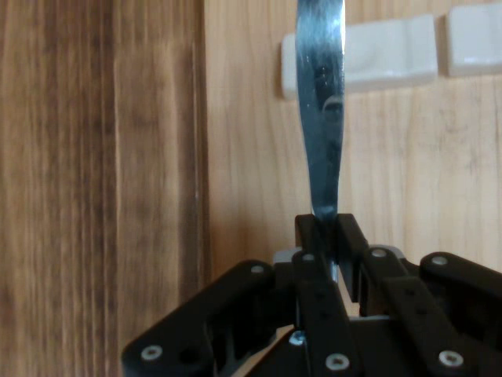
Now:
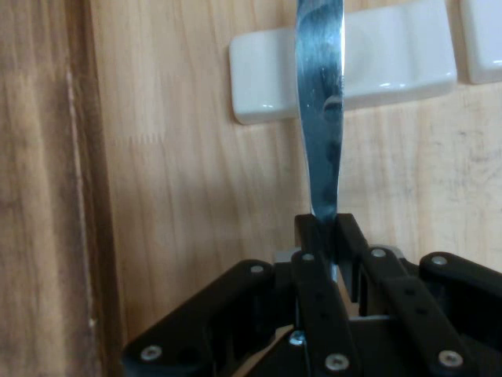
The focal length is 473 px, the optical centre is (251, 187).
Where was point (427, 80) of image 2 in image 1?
[417, 71]
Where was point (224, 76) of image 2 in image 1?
[275, 64]
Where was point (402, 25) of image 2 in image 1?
[403, 33]
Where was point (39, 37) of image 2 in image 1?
[176, 22]
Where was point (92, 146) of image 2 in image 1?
[202, 90]
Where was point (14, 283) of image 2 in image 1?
[149, 169]
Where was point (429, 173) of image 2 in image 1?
[416, 138]
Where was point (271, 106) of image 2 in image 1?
hidden
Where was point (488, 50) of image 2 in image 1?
[461, 54]
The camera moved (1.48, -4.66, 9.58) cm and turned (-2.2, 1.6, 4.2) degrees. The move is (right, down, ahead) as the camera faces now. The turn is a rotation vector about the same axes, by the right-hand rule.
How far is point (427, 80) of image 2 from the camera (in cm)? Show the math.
In image 1: (417, 71)
Lens distortion: small
Corrected for the turn = (417, 71) rotated by (2.2, -1.6, -4.2) degrees = (394, 41)
Parallax in y = 41 - 80 = -39 px
Pixels from centre = 41 - 187 = -146 px
Depth = (focal length * move down - pixels from centre * move ahead) / parallax = (473 * (-4.66) - (-146) * 9.58) / (-39) = (-2204.18 - (-1398.68)) / (-39) = -805.5 / (-39) = 20.7 cm
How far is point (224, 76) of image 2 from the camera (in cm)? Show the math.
In image 1: (275, 64)
Lens distortion: small
Corrected for the turn = (275, 64) rotated by (2.2, -1.6, -4.2) degrees = (252, 44)
Parallax in y = 44 - 76 = -32 px
Pixels from centre = 44 - 187 = -143 px
Depth = (focal length * move down - pixels from centre * move ahead) / parallax = (473 * (-4.66) - (-143) * 9.58) / (-32) = (-2204.18 - (-1369.94)) / (-32) = -834.24 / (-32) = 26.1 cm
